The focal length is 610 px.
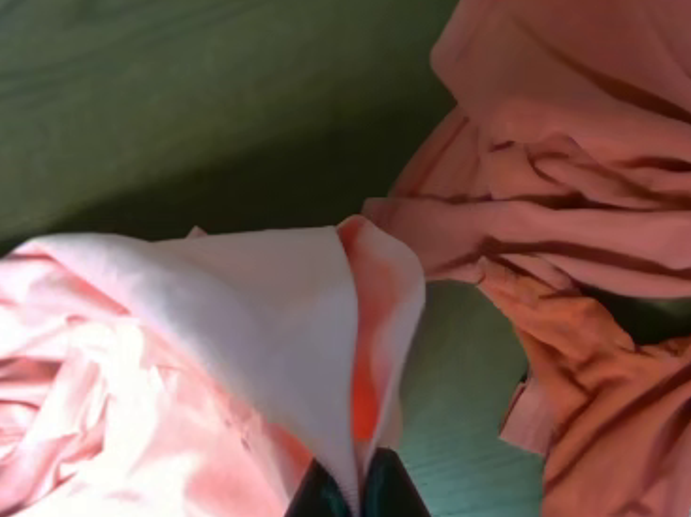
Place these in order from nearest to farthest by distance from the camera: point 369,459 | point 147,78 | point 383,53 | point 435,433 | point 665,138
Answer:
point 369,459
point 665,138
point 435,433
point 383,53
point 147,78

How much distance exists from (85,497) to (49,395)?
0.070 meters

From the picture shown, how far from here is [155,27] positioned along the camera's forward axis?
0.440 meters

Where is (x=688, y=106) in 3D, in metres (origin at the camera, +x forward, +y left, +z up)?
(0.341, -0.192, 0.085)

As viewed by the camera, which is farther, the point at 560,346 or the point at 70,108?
the point at 70,108

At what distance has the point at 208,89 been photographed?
0.425m

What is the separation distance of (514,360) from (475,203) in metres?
0.094

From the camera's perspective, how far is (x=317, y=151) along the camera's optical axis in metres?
0.400

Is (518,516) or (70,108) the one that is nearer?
(518,516)

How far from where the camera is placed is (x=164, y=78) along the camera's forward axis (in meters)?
0.433

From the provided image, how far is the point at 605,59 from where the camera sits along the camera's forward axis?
1.163ft

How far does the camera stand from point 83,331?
1.301ft

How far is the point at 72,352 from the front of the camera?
0.401 m

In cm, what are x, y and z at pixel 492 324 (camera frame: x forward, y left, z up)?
(36.1, -8.7, -3.9)

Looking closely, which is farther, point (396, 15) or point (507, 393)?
point (396, 15)

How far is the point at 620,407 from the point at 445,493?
11.3 cm

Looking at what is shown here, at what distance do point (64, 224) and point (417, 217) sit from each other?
0.255 metres

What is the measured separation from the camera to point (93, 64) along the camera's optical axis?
1.474 feet

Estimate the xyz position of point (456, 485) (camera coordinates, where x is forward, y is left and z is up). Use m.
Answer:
(0.355, -0.066, -0.134)

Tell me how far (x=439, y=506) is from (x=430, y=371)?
0.262 feet

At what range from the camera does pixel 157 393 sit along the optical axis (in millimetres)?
384

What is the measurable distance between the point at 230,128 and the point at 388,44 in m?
0.119

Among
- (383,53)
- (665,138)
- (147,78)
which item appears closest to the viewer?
(665,138)
